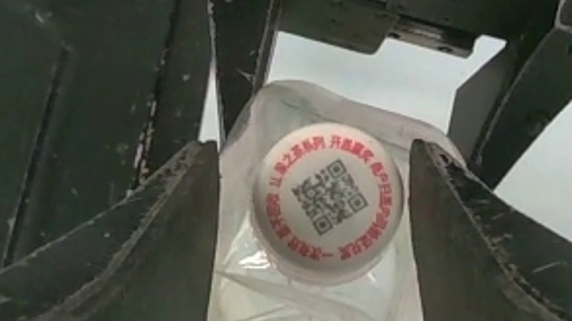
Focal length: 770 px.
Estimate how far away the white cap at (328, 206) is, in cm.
15.1
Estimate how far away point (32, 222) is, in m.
0.43
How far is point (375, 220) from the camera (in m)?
0.15
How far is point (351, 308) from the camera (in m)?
0.19
